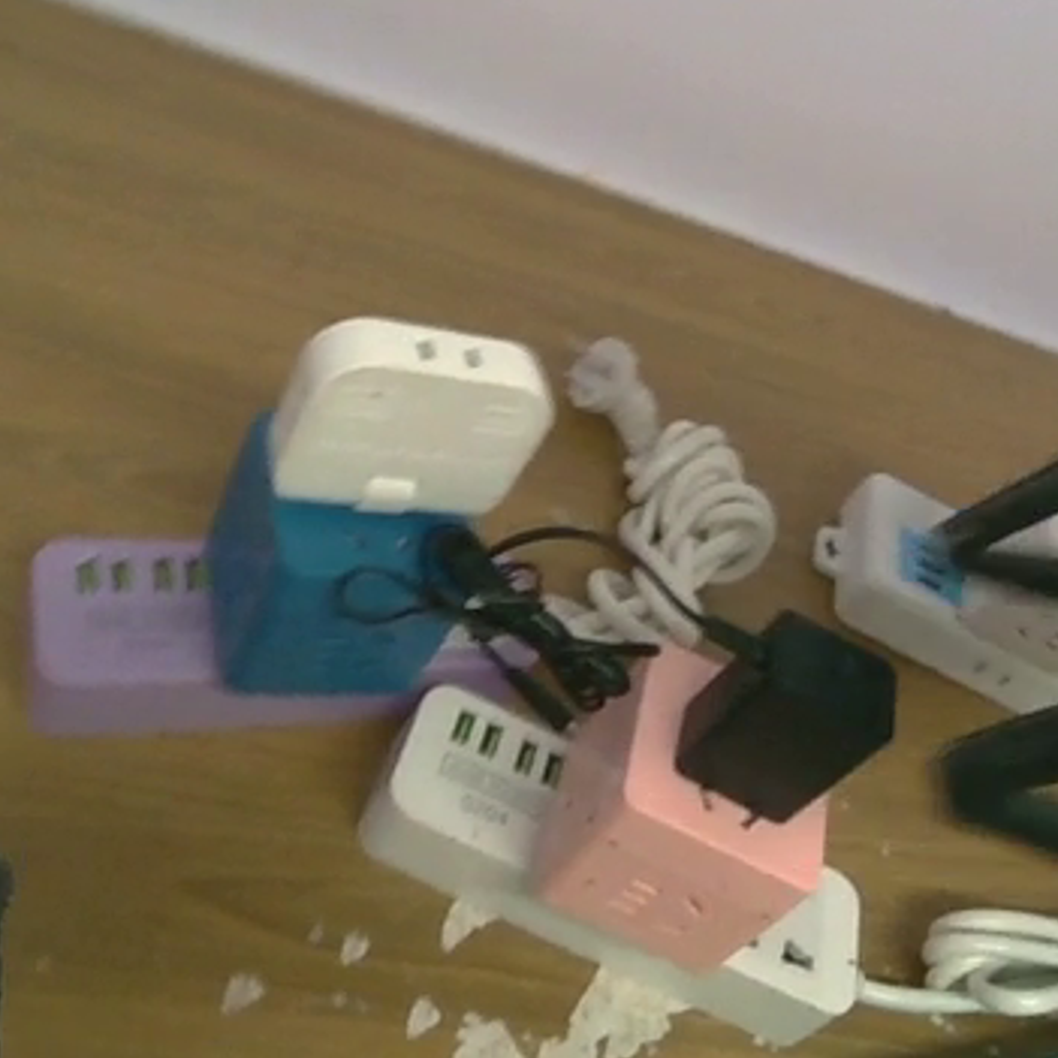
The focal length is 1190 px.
Sweeping sideways from the photo's centre, which direction gets you to the black plug at x=797, y=715 before you hit the edge, right or left?
Right

Counting objects from the left edge of the photo, would the white power strip at x=453, y=809 be counted before the black plug at x=797, y=715?
Yes

To find the pink cube socket at x=649, y=854 in the image after spotting the white power strip at x=453, y=809, should I look left or right?
Right

